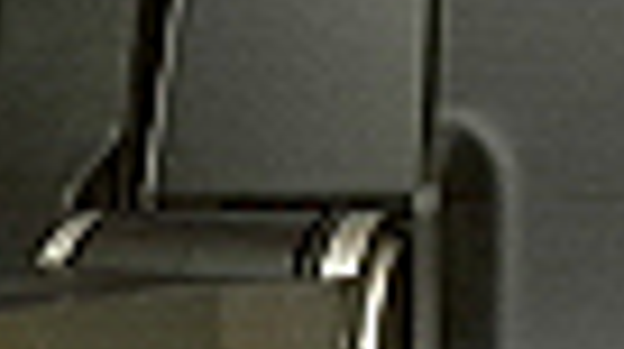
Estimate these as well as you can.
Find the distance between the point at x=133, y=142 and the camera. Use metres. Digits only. 0.512
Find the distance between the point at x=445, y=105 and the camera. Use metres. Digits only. 0.438
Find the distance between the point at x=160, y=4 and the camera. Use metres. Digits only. 0.541
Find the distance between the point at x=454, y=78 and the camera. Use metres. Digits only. 0.440
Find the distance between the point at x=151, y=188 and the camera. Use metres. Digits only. 0.518
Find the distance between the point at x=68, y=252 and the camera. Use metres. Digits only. 0.410
